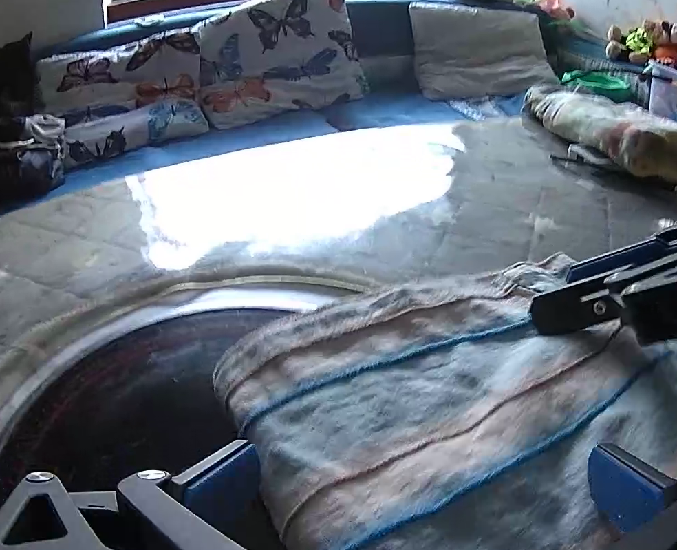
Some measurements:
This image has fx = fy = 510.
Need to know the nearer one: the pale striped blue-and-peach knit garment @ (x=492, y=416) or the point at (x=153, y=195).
The pale striped blue-and-peach knit garment @ (x=492, y=416).
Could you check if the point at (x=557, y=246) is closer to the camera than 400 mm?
Yes.
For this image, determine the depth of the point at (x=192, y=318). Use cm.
28.3 cm.
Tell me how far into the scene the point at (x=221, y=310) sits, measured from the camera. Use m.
0.288 m.
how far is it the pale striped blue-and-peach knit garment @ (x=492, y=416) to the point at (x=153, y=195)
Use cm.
34.7 cm.
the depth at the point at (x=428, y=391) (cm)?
18.7 cm.
